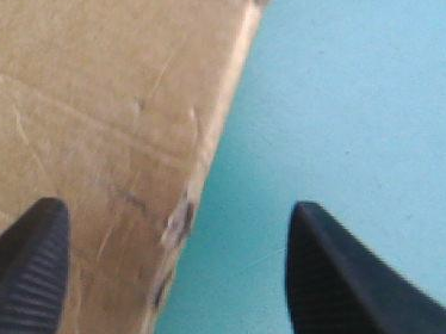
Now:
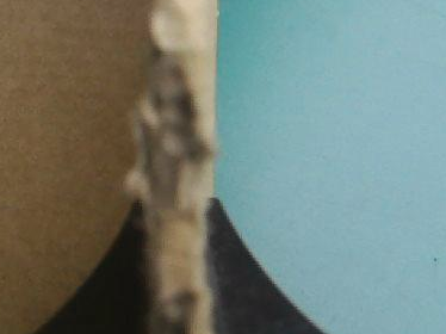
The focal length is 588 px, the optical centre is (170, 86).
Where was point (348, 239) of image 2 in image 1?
out of view
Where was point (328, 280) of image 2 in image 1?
[408, 165]
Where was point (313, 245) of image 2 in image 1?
[398, 117]
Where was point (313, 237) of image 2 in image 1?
[400, 108]
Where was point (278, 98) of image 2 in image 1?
out of view
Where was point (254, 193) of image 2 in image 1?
[332, 37]
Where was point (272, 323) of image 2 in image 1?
on the gripper
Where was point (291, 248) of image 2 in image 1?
[367, 117]
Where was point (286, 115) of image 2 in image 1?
out of view
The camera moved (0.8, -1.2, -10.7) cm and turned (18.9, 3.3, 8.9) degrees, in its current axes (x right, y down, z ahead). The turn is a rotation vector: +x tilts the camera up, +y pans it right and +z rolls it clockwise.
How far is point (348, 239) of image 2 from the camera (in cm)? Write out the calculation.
Match in image 1: out of view, so can't triangulate
Estimated depth ≈ 36.3 cm
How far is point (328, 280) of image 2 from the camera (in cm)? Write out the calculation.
Match in image 1: (408, 165)
Lens distortion: small
With the camera's turn undone = (408, 165) rotated by (-18.9, -3.3, -8.9) degrees = (415, 334)
Shift in x = 415 − 328 = 87 px
Pixels from centre = 415 − 170 = 245 px
Depth = (focal length × move right − pixels from centre × move ahead) ÷ shift = (588 × 0.8 − 245 × (-10.7)) ÷ 87 = (470.4 − (-2621.5)) ÷ 87 = 3091.9 ÷ 87 = 35.5 cm
